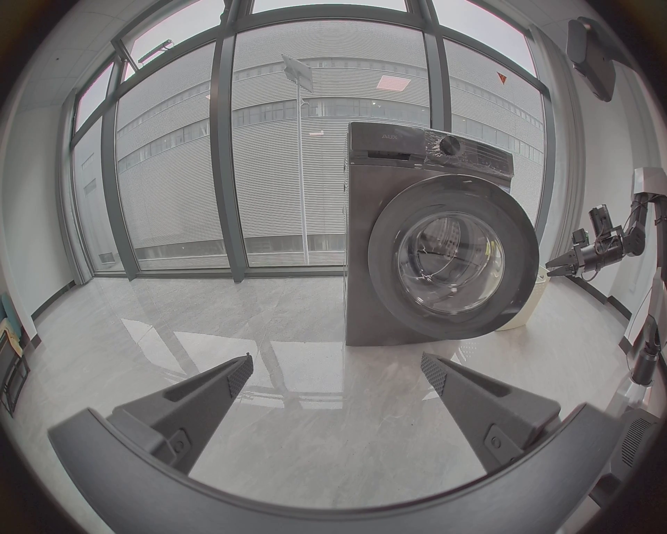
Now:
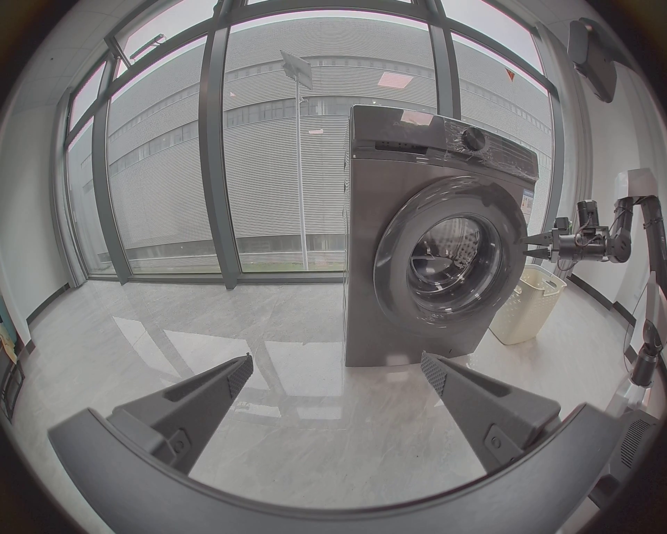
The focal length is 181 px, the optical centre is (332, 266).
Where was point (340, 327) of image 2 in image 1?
[340, 314]
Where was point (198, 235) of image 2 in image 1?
[202, 234]
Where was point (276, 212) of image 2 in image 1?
[281, 210]
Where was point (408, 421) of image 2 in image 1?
[403, 393]
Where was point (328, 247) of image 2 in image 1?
[329, 246]
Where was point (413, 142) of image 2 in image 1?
[399, 151]
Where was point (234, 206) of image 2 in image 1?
[239, 205]
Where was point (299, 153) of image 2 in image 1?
[300, 154]
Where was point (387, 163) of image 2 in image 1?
[377, 168]
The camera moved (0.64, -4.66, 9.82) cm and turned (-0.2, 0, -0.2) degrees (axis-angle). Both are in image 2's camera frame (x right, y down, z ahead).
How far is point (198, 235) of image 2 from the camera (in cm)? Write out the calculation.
Match in image 1: (202, 234)
Lens distortion: too large to triangulate
Depth ≈ 116.4 cm
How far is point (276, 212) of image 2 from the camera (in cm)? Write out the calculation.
Match in image 1: (281, 210)
Lens distortion: small
Without the rotation = (281, 210) rotated by (0.2, 0, 0.2) degrees = (281, 209)
Disparity in x = 281 - 276 = 5 px, too small to triangulate
Depth ≈ 113.3 cm
